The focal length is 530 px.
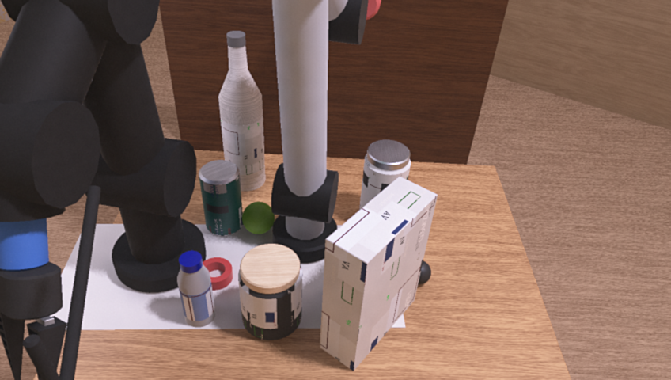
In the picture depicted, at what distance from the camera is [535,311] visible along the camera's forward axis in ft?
2.731

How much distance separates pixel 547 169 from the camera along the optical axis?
2621 mm

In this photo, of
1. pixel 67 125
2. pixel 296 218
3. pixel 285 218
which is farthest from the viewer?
pixel 285 218

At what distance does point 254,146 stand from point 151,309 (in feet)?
1.111

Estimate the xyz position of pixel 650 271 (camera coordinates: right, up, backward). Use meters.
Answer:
(1.253, -0.326, -2.107)

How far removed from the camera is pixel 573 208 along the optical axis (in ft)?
7.845

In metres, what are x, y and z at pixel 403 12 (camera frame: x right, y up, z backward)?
(0.148, 0.387, -1.153)

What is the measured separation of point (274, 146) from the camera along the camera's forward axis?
1.384 meters

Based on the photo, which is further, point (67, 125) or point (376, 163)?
point (376, 163)

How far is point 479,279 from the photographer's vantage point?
0.878 m

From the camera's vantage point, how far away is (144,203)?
722 mm

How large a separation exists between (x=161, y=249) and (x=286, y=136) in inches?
10.48

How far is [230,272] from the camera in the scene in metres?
0.837

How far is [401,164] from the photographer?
0.865m

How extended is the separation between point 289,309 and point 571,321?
1.509 m

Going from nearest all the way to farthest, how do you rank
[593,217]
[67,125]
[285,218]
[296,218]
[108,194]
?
[67,125] → [108,194] → [296,218] → [285,218] → [593,217]

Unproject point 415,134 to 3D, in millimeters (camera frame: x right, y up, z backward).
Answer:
(203, 142, -1350)

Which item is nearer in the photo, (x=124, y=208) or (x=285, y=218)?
(x=124, y=208)

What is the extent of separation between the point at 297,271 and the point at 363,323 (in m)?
0.112

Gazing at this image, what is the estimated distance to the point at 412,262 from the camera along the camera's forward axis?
2.425 ft

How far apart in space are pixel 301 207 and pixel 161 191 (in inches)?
8.50

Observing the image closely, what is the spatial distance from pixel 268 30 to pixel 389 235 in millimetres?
722
